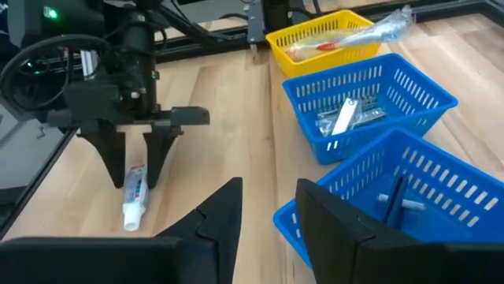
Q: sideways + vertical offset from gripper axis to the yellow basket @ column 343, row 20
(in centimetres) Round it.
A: 15 centimetres right; 10 centimetres up
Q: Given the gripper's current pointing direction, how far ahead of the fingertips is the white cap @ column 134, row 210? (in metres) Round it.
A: 0.14 metres
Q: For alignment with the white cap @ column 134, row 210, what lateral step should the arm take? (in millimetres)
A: 137 millimetres left
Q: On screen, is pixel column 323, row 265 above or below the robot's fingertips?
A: below
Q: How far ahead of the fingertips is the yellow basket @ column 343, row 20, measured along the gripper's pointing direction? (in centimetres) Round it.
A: 38 centimetres
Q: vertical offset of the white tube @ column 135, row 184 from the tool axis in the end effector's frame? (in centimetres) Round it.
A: 10 centimetres down
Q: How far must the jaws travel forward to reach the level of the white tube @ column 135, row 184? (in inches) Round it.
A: 7 inches
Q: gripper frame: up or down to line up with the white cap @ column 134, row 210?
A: down
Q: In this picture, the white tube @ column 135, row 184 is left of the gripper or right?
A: left
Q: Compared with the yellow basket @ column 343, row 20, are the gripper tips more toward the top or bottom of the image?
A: bottom
